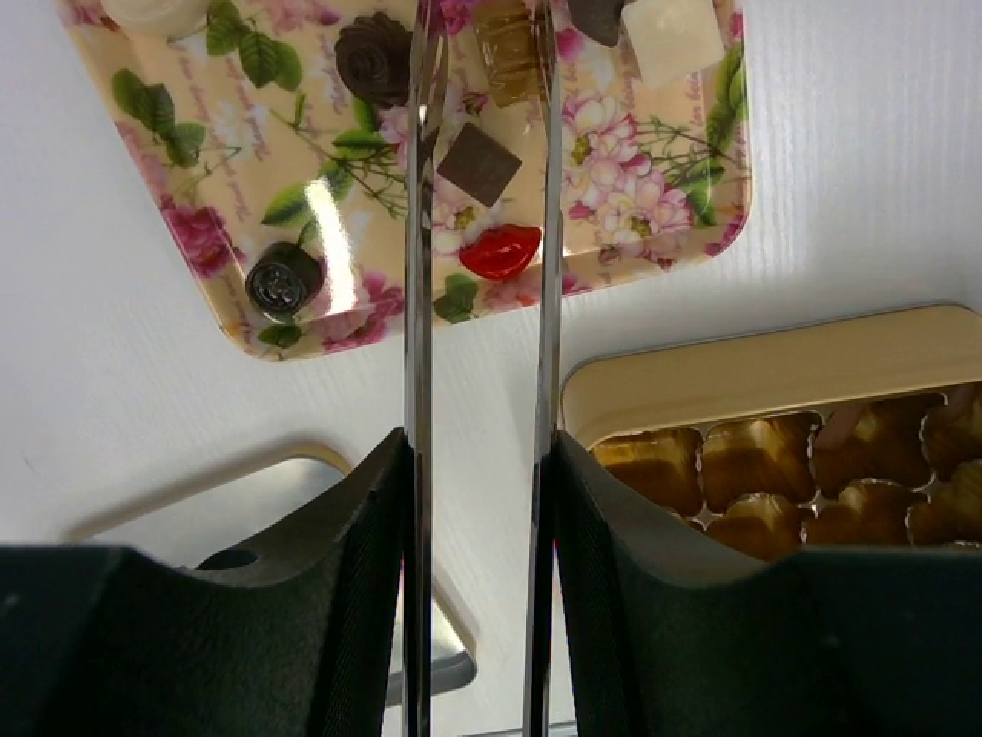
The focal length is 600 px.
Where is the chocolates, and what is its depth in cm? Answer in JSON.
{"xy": [373, 59], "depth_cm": 19.4}
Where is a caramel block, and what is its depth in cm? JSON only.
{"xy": [510, 52], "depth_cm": 19.0}
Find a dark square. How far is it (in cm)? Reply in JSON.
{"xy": [481, 163], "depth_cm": 20.8}
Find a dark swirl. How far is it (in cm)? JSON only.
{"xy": [286, 280], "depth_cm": 23.5}
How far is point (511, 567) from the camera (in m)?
0.327
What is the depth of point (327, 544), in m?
0.078
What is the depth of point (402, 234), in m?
0.239
